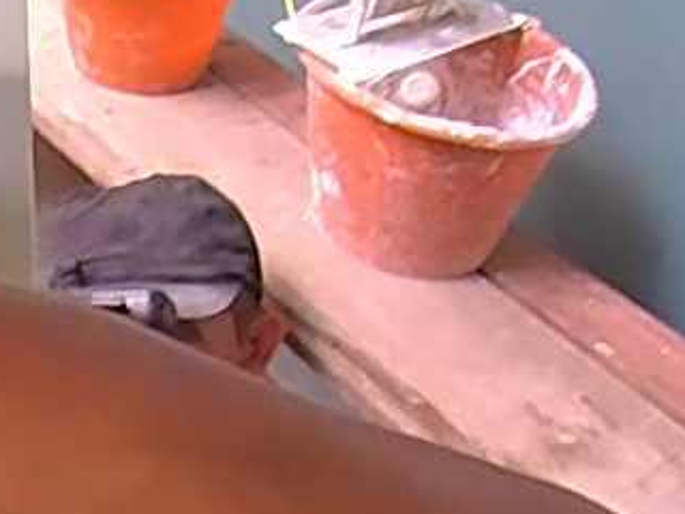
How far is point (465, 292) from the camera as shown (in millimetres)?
1166

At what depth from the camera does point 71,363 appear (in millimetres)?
214

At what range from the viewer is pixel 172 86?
4.505ft

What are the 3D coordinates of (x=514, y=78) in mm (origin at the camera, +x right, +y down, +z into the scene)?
(176, -182, 1242)

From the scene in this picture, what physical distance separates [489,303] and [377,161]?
0.190 m

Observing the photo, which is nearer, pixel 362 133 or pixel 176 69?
pixel 362 133

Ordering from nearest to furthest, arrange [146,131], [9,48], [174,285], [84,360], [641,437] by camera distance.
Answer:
1. [84,360]
2. [9,48]
3. [174,285]
4. [641,437]
5. [146,131]

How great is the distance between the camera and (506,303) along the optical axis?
1.173 m

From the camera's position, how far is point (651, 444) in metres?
1.051

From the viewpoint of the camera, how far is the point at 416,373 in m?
1.083

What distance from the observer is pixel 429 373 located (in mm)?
1093

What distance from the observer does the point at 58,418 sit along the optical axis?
208 mm

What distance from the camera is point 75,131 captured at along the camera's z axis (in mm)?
1337

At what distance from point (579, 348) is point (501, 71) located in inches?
11.94

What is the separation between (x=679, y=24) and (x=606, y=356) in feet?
1.610

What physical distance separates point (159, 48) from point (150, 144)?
102mm

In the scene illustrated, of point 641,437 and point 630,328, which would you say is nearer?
point 641,437

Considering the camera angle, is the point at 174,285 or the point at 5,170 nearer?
the point at 5,170

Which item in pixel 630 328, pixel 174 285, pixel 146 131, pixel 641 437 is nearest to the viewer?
pixel 174 285

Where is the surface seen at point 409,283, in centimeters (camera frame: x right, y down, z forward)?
(6.2, 2.5, 113.4)

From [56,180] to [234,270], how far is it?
1.579 feet

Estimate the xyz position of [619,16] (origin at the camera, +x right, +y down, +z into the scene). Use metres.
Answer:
(0.347, -0.302, 1.525)

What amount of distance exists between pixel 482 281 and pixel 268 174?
24.8cm
